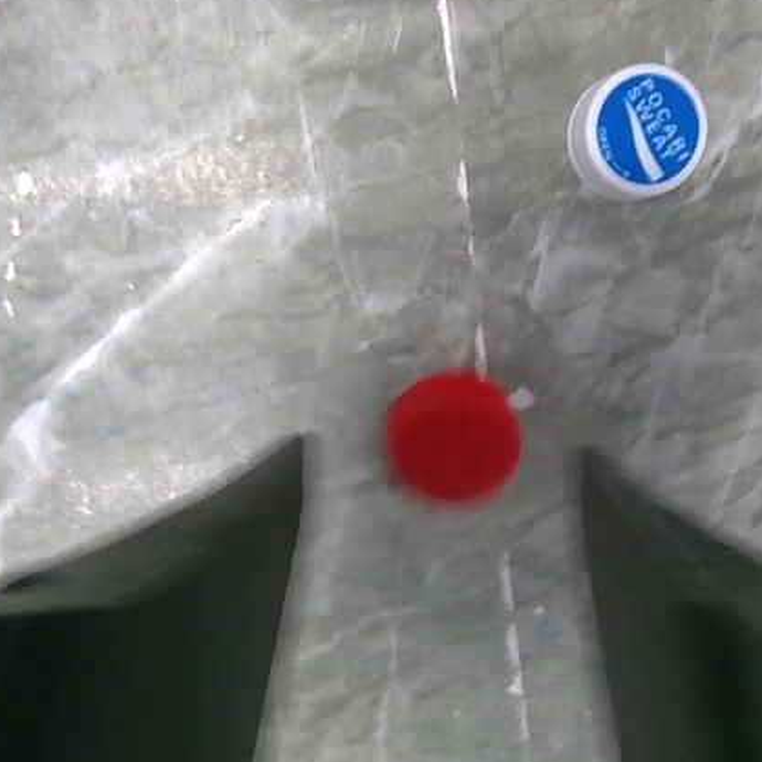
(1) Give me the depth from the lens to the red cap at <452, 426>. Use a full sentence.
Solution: The camera is separated from the red cap at <452, 426> by 6.7 inches.
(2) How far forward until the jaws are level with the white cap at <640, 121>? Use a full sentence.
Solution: To be level with the white cap at <640, 121>, the gripper must still advance 2.6 inches.
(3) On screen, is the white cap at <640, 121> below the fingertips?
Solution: No.
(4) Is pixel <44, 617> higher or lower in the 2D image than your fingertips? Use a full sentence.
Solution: In the 2D image, pixel <44, 617> appears lower than the fingertips.
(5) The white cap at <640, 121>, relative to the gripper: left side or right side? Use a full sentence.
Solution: Relative to the end effector, the white cap at <640, 121> falls on the right.
